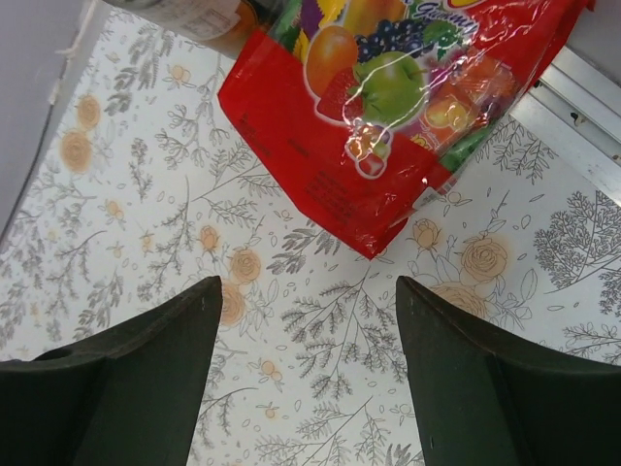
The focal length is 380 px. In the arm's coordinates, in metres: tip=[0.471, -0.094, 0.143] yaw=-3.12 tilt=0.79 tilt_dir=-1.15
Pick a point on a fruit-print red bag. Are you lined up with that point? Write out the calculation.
Fruit-print red bag: pixel (388, 116)
Going straight down, the gripper lands at: (376, 238)
Offset right in the picture ≈ 0.019 m
Offset up in the picture ≈ 0.072 m
Picture right, in the arm's axes = (cos(yaw), sin(yaw)) = (cos(-3.12), sin(-3.12)) = (-1.000, -0.022)
Picture up, in the arm's axes = (-sin(yaw), cos(yaw)) = (0.022, -1.000)
Move = offset right * picture right + offset up * picture up = 0.019 * (-1.000, -0.022) + 0.072 * (0.022, -1.000) = (-0.017, -0.072) m
Goal = tip + move = (0.471, -0.094) + (-0.017, -0.072) = (0.454, -0.166) m
Length of the move = sqrt((-0.017)^2 + (-0.072)^2) = 0.074 m
Lined up (within 0.02 m)? 0.074 >= 0.02, so no
